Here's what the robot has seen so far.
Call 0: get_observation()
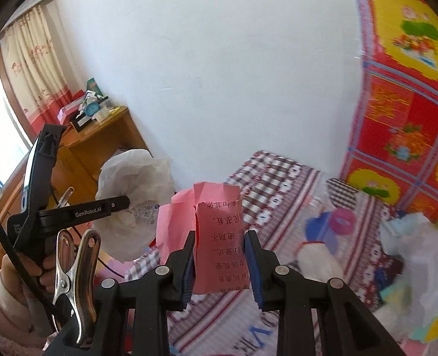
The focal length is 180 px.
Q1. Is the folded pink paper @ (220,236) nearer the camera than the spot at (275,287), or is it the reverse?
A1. The nearer to the camera, of the folded pink paper @ (220,236) and the spot at (275,287), is the spot at (275,287).

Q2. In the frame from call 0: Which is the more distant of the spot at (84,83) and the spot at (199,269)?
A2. From the camera's viewpoint, the farther of the spot at (84,83) and the spot at (199,269) is the spot at (84,83).

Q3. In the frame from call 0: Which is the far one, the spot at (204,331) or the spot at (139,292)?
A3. When the spot at (204,331) and the spot at (139,292) are compared by camera distance, the farther is the spot at (204,331).

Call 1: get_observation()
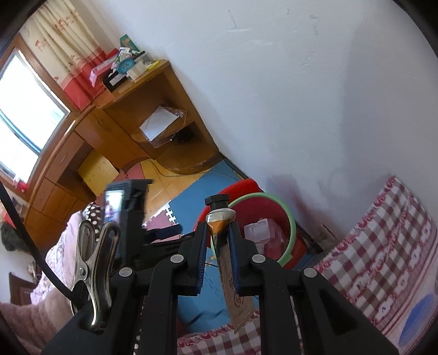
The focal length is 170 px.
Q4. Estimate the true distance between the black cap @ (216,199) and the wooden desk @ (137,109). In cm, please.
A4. Measured point to point, the black cap @ (216,199) and the wooden desk @ (137,109) are 114.5 cm apart.

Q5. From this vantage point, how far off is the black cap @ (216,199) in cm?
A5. In this image, the depth of the black cap @ (216,199) is roughly 13.1 cm.

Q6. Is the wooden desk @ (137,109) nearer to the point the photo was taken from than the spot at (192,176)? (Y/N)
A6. Y

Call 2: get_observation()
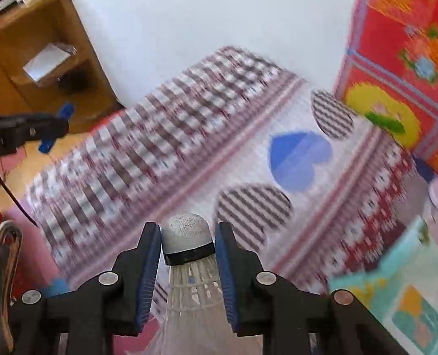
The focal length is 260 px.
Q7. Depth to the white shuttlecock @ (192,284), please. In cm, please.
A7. The distance between the lens and the white shuttlecock @ (192,284) is 11.2 cm.

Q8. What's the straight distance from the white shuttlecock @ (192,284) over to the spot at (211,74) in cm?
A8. The 3D distance between the white shuttlecock @ (192,284) and the spot at (211,74) comes to 31.0 cm.

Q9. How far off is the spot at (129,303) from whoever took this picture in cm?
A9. The range from the camera to the spot at (129,303) is 7.0 cm.

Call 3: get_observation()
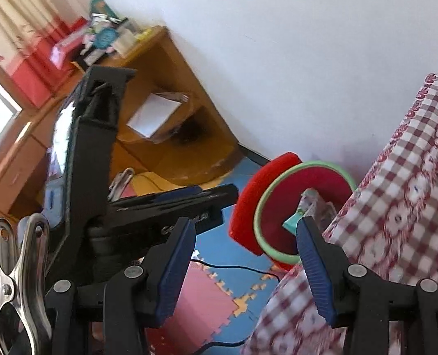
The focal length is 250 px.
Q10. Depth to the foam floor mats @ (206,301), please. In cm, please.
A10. From where the picture was taken, the foam floor mats @ (206,301) are about 98.9 cm away.

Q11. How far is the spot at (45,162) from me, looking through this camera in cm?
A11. Seen from the camera, the spot at (45,162) lies at a depth of 148.3 cm.

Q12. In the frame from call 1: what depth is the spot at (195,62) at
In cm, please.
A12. The spot at (195,62) has a depth from the camera of 42.0 cm.

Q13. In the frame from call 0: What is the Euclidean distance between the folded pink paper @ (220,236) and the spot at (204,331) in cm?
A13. In the real scene, the folded pink paper @ (220,236) and the spot at (204,331) are separated by 18.2 cm, point to point.

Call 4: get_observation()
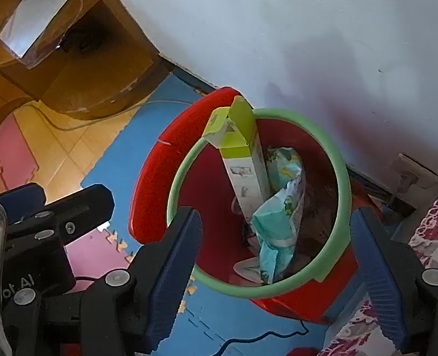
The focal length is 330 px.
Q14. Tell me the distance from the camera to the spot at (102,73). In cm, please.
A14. Looking through the camera, the spot at (102,73) is about 111.6 cm away.

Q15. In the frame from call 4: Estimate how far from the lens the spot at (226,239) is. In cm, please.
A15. From the lens, the spot at (226,239) is about 55.9 cm away.

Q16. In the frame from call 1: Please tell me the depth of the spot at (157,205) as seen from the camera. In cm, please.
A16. The distance between the camera and the spot at (157,205) comes out to 126.9 cm.

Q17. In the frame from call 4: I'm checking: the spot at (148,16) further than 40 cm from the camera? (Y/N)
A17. Y

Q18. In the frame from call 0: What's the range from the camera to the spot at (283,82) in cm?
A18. The range from the camera to the spot at (283,82) is 26.4 cm.

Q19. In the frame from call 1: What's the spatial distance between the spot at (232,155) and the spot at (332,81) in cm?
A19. From the spot at (232,155) to the spot at (332,81) it is 75.6 cm.

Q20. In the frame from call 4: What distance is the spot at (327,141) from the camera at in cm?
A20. The distance between the lens and the spot at (327,141) is 41.7 cm.

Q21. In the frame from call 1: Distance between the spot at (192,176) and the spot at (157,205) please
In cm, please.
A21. The spot at (192,176) and the spot at (157,205) are 36.4 cm apart.

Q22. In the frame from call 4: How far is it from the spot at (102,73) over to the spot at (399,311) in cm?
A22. As the crow flies, the spot at (102,73) to the spot at (399,311) is 121.4 cm.

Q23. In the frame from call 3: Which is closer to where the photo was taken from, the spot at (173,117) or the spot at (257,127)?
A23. Out of the spot at (173,117) and the spot at (257,127), closest to the camera is the spot at (257,127).

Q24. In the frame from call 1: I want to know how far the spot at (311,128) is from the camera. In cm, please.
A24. In camera coordinates, the spot at (311,128) has a depth of 26.5 cm.

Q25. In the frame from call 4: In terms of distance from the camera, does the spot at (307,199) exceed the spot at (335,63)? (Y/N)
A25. Y

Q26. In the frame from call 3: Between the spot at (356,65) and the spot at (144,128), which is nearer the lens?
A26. Between the spot at (356,65) and the spot at (144,128), the nearer to the camera turns out to be the spot at (356,65).

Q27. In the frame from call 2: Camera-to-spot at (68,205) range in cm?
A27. The depth of the spot at (68,205) is 26.3 cm.

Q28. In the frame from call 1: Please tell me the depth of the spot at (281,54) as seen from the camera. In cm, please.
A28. By my estimate, the spot at (281,54) is 18.7 cm from the camera.

